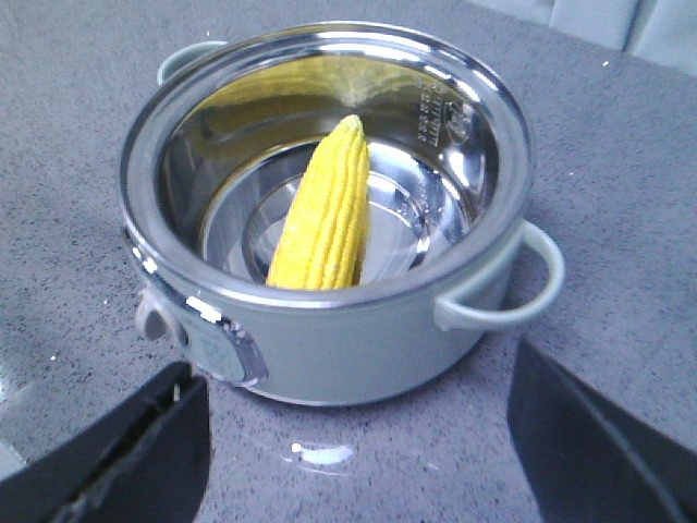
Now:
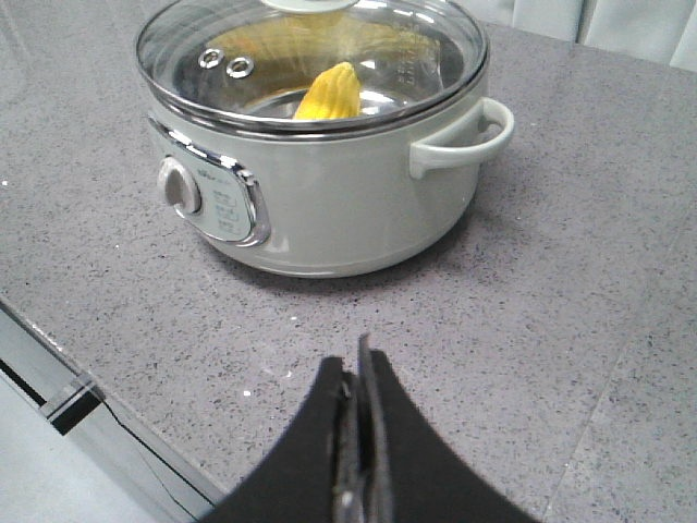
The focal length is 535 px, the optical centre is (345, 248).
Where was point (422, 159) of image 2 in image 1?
[447, 318]
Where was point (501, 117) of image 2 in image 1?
[545, 251]
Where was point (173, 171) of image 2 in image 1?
[153, 311]
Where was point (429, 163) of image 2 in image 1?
[455, 324]
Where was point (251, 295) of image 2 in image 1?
[248, 413]
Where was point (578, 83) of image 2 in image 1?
[624, 113]
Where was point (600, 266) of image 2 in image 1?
[645, 383]
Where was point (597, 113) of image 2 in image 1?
[645, 159]
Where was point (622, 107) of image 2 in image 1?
[674, 150]
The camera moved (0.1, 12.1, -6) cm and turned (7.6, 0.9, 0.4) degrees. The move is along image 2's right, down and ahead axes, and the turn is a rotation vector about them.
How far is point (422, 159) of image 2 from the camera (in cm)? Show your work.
Match in image 1: (447, 318)
Lens distortion: small
Corrected for the turn = (447, 318) rotated by (-7.6, -0.9, -0.4) degrees = (442, 391)
Parallax in y = 391 - 159 = 232 px
Pixels from centre = 391 - 248 = 143 px
Depth = (focal length * move down - pixels from centre * move ahead) / parallax = (535 * 12.1 - 143 * (-6)) / 232 = (6473.5 - (-858)) / 232 = 7331.5 / 232 = 31.6 cm
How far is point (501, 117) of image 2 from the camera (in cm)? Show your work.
Match in image 1: (545, 251)
Lens distortion: small
Corrected for the turn = (545, 251) rotated by (-7.6, -0.9, -0.4) degrees = (538, 321)
Parallax in y = 321 - 117 = 204 px
Pixels from centre = 321 - 248 = 73 px
Depth = (focal length * move down - pixels from centre * move ahead) / parallax = (535 * 12.1 - 73 * (-6)) / 204 = (6473.5 - (-438)) / 204 = 6911.5 / 204 = 33.9 cm
